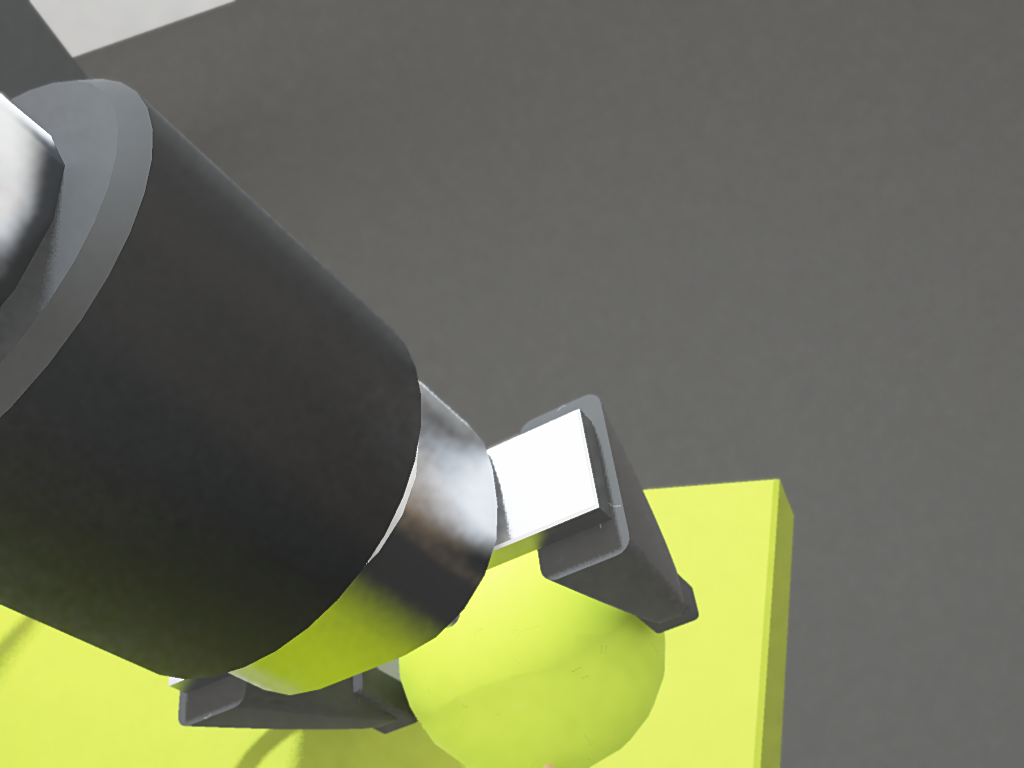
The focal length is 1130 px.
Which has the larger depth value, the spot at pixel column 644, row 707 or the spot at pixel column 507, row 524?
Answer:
I think the spot at pixel column 644, row 707.
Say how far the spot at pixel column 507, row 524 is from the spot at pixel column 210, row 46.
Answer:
The distance is about 345.6 centimeters.
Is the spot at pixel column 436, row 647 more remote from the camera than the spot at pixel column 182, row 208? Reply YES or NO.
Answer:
YES
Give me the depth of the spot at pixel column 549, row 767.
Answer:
Close to 25.0 centimeters.
